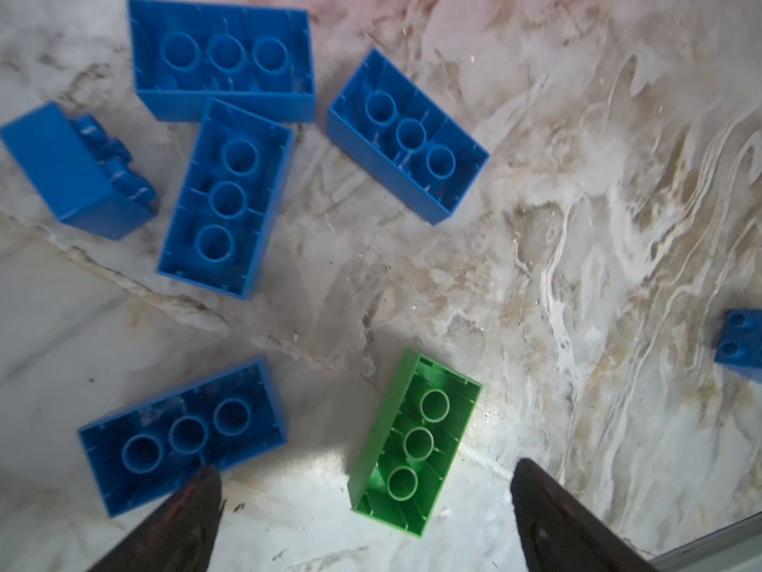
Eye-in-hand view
Question: From the viewpoint of someone facing the lens, which side is the blue brick seen at column 394, row 132 on when compared to the long blue lego seen at column 216, row 241, right or left?
Answer: Left

Question: Which side of the long blue lego seen at column 216, row 241 is the inner side, facing the blue brick seen at column 394, row 132, in the image, left or right?
Answer: Right

